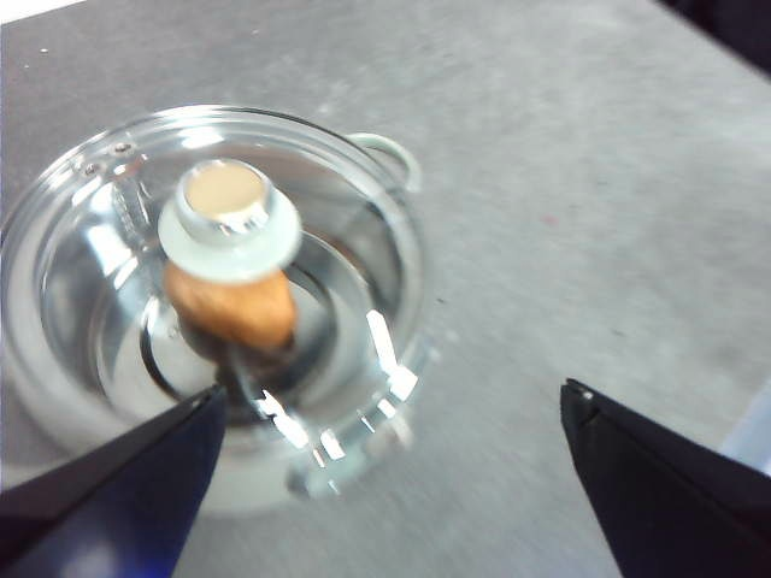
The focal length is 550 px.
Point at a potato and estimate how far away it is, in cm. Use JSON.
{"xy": [230, 307], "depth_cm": 34.2}
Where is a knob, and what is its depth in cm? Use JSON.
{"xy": [228, 218], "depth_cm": 26.4}
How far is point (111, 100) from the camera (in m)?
0.539
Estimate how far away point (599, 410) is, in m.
0.113
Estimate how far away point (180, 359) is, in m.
0.381
